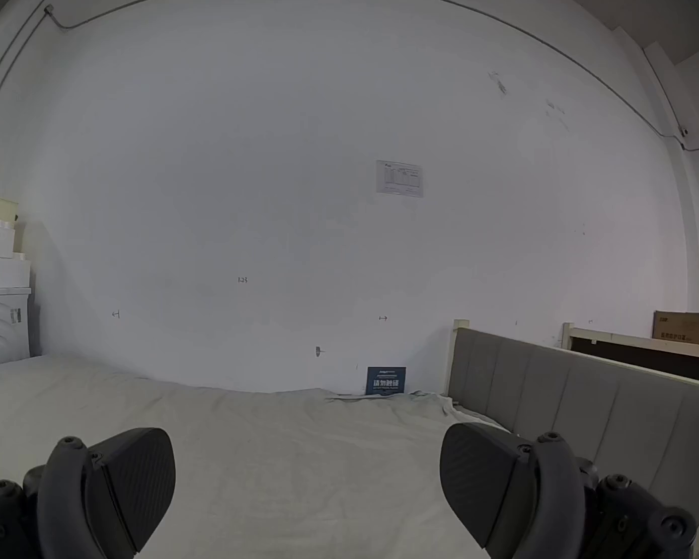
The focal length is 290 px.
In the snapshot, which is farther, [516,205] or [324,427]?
[516,205]

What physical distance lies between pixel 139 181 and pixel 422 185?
1.377m

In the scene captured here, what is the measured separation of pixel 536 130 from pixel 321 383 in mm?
1953

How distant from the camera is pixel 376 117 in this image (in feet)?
4.189

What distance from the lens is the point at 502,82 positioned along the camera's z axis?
4.695 ft

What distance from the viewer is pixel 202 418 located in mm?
741

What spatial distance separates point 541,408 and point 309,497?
0.613 metres

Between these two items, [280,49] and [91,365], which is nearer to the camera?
[91,365]

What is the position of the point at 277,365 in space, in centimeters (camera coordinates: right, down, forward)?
(-30.2, 36.6, 115.5)

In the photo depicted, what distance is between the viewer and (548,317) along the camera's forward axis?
1390mm

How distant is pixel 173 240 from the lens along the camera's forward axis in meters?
1.111

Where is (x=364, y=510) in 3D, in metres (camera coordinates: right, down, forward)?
(0.044, 0.444, 0.437)

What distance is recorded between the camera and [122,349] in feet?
3.405

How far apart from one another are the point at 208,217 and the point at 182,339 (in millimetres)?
560

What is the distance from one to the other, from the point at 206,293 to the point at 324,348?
57.0cm

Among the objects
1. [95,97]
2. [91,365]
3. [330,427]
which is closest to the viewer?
[330,427]

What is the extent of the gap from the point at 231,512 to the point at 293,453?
26.5cm

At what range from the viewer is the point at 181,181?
1127 millimetres

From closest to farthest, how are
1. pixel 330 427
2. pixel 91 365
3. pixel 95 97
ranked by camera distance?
1. pixel 330 427
2. pixel 91 365
3. pixel 95 97

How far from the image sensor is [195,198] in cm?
113.4

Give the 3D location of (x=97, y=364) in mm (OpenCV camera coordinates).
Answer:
(-1190, 401, 960)

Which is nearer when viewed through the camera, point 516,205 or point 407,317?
point 407,317

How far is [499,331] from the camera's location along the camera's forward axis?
132.8 cm
